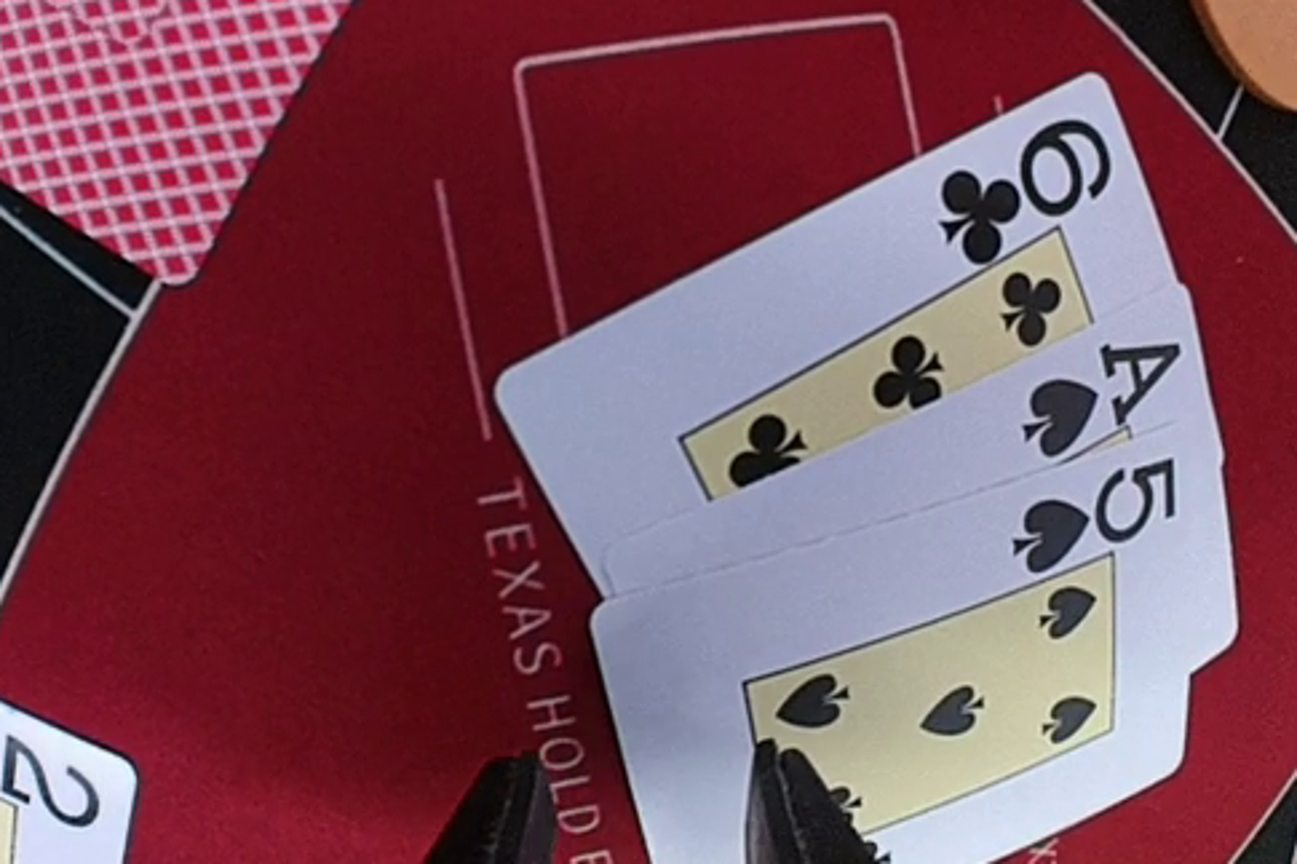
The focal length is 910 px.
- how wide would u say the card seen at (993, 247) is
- 0.026 m
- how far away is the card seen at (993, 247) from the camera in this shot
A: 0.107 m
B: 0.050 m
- A: 0.107 m
